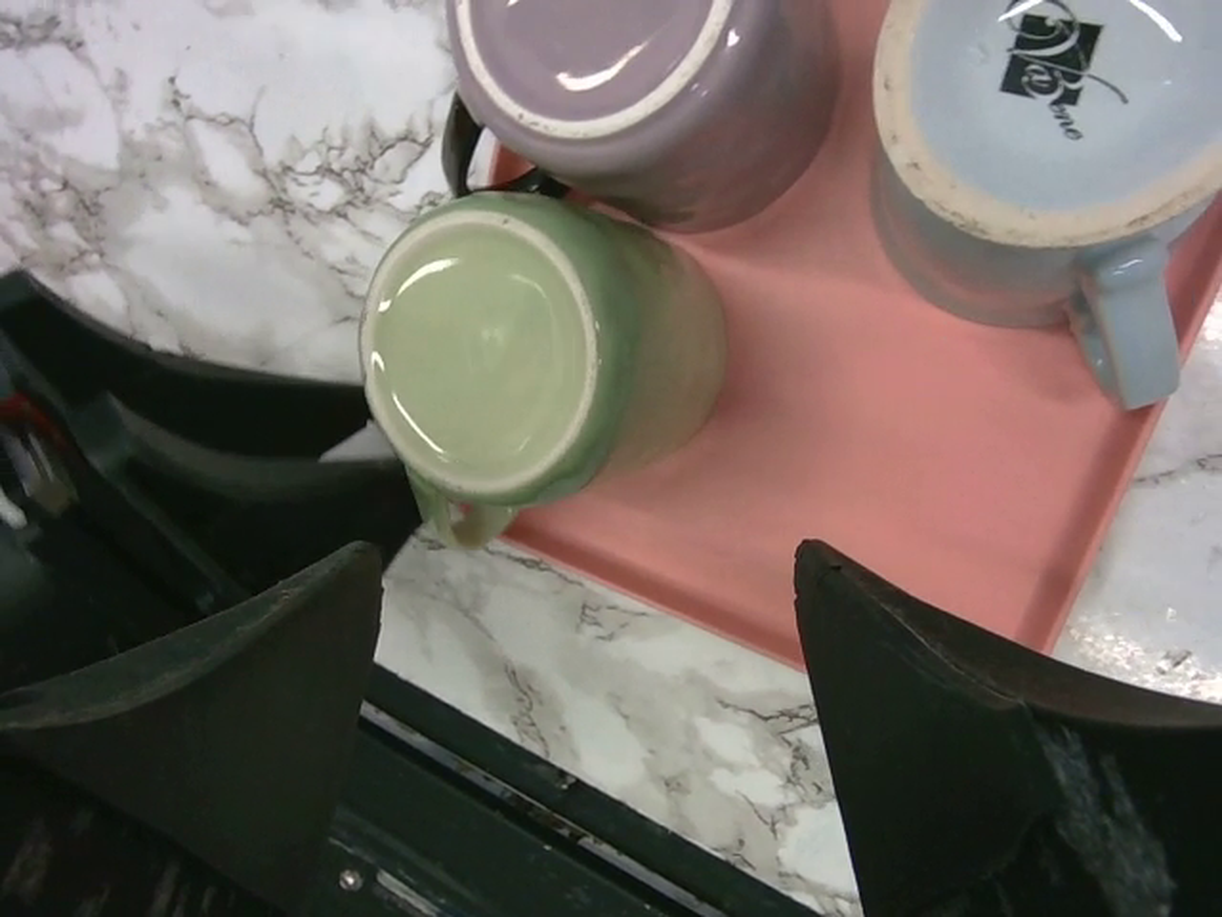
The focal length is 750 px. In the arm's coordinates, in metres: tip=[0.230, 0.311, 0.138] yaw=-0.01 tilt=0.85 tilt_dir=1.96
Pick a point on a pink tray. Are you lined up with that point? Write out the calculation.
Pink tray: at (944, 447)
Spot straight below the gripper: (740, 485)
Error right in the picture ≈ 0.064 m
Error up in the picture ≈ 0.015 m
Picture right, in the arm's axes = (cos(yaw), sin(yaw)) = (cos(-0.01), sin(-0.01)) = (1.000, -0.010)
Picture up, in the arm's axes = (-sin(yaw), cos(yaw)) = (0.010, 1.000)
Move = error right × picture right + error up × picture up = 0.064 × (1.000, -0.010) + 0.015 × (0.010, 1.000) = (0.064, 0.014) m
Goal = tip + move = (0.230, 0.311) + (0.064, 0.014) = (0.294, 0.325) m
Distance to move = √(0.064² + 0.014²) = 0.066 m
Lined up (within 0.02 m)? 0.066 ≥ 0.02, so no
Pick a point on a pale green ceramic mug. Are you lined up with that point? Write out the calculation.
Pale green ceramic mug: at (545, 342)
Spot straight below the gripper: (740, 485)
Error right in the picture ≈ -0.024 m
Error up in the picture ≈ 0.045 m
Picture right, in the arm's axes = (cos(yaw), sin(yaw)) = (cos(-0.01), sin(-0.01)) = (1.000, -0.010)
Picture up, in the arm's axes = (-sin(yaw), cos(yaw)) = (0.010, 1.000)
Move = error right × picture right + error up × picture up = -0.024 × (1.000, -0.010) + 0.045 × (0.010, 1.000) = (-0.024, 0.045) m
Goal = tip + move = (0.230, 0.311) + (-0.024, 0.045) = (0.206, 0.356) m
Distance to move = √((-0.024)² + 0.045²) = 0.051 m
Lined up (within 0.02 m)? 0.051 ≥ 0.02, so no
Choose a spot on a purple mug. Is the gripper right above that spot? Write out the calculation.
Purple mug: at (680, 109)
Spot straight below the gripper: (740, 485)
Error right in the picture ≈ 0.009 m, ignoring height (the point only appears left of the landing spot because of the viewpoint)
Error up in the picture ≈ 0.095 m
Picture right, in the arm's axes = (cos(yaw), sin(yaw)) = (cos(-0.01), sin(-0.01)) = (1.000, -0.010)
Picture up, in the arm's axes = (-sin(yaw), cos(yaw)) = (0.010, 1.000)
Move = error right × picture right + error up × picture up = 0.009 × (1.000, -0.010) + 0.095 × (0.010, 1.000) = (0.010, 0.095) m
Goal = tip + move = (0.230, 0.311) + (0.010, 0.095) = (0.240, 0.406) m
Distance to move = √(0.010² + 0.095²) = 0.096 m
Lined up (within 0.02 m)? 0.096 ≥ 0.02, so no
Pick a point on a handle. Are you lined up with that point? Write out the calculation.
Handle: at (1121, 323)
Spot straight below the gripper: (740, 485)
Error right in the picture ≈ 0.099 m
Error up in the picture ≈ 0.047 m
Picture right, in the arm's axes = (cos(yaw), sin(yaw)) = (cos(-0.01), sin(-0.01)) = (1.000, -0.010)
Picture up, in the arm's axes = (-sin(yaw), cos(yaw)) = (0.010, 1.000)
Move = error right × picture right + error up × picture up = 0.099 × (1.000, -0.010) + 0.047 × (0.010, 1.000) = (0.099, 0.046) m
Goal = tip + move = (0.230, 0.311) + (0.099, 0.046) = (0.329, 0.357) m
Distance to move = √(0.099² + 0.046²) = 0.109 m
Lined up (within 0.02 m)? 0.109 ≥ 0.02, so no
